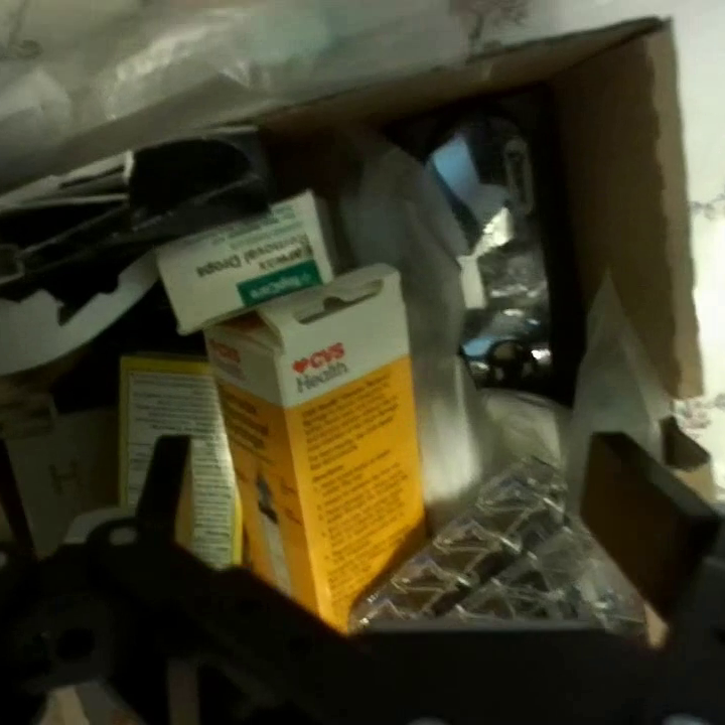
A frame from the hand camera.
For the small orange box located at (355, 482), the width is 5.9 cm.
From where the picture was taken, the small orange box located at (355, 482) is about 22.0 cm away.
